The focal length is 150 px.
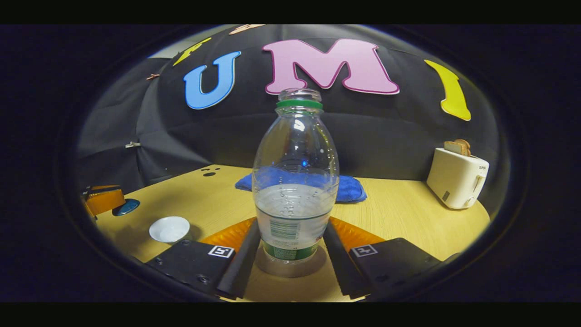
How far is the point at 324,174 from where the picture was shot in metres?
0.10

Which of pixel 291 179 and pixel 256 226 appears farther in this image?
pixel 256 226

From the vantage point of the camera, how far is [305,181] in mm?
94

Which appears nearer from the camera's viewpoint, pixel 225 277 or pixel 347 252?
pixel 225 277

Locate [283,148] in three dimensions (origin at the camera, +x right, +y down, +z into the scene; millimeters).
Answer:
(-2, -21, 93)

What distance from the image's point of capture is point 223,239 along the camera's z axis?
98mm

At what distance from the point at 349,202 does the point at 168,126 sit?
936 millimetres

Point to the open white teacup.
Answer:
[169, 228]

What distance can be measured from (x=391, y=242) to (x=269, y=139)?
0.392ft

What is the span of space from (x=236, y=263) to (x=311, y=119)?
116 millimetres

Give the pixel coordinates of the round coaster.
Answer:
(290,268)

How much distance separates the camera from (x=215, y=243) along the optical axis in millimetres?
91

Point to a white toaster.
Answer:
[455,177]

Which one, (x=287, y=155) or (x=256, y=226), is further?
(x=256, y=226)

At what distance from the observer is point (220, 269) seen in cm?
5.8

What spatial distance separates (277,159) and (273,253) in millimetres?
101

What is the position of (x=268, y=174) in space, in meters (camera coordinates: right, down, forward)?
(-0.012, -0.003, 0.098)

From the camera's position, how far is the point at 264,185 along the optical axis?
3.98 inches

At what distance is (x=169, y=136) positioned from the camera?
0.61 meters

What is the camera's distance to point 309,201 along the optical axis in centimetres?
9.8
